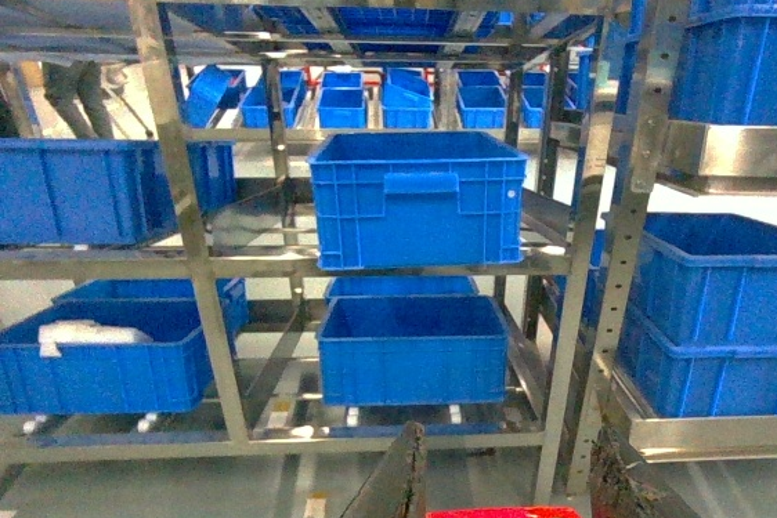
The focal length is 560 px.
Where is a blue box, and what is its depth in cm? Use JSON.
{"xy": [391, 351], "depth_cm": 118.2}
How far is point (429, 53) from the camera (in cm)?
119.6
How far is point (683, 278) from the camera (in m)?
0.967
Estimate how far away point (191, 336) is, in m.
1.189
